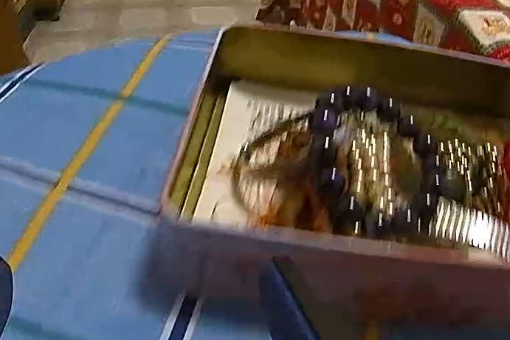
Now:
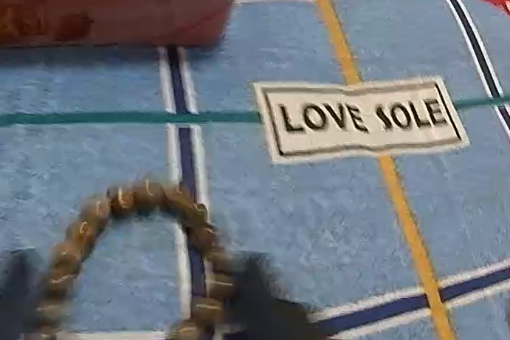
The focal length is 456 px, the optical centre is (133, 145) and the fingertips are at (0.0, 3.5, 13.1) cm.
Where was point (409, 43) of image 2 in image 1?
out of view
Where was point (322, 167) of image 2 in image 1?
out of view
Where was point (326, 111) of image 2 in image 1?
out of view
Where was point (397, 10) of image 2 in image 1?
out of view
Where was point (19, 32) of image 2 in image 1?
[416, 316]
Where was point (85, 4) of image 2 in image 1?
[483, 303]
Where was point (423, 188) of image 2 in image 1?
out of view
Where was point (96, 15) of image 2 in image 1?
[487, 308]
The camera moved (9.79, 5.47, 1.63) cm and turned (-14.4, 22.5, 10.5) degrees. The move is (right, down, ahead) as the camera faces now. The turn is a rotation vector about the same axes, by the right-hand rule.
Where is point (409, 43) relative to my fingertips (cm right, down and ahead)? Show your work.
Match in image 1: out of view, so can't triangulate
Estimated depth ≈ 18.6 cm
Right of the camera ≈ 13.3 cm
Down from the camera ≈ -4.9 cm
Offset = (right, down, depth) - fingertips = (13.3, -4.9, 18.6) - (0.0, 3.5, 13.1) = (13.3, -8.4, 5.5) cm
Between the fingers? no
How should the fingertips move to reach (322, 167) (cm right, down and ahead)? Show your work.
Match in image 1: out of view, so can't triangulate
Estimated depth ≈ 15.1 cm
Right of the camera ≈ 6.7 cm
Down from the camera ≈ 0.8 cm
Offset = (right, down, depth) - fingertips = (6.7, 0.8, 15.1) - (0.0, 3.5, 13.1) = (6.7, -2.7, 2.0) cm
Between the fingers? no
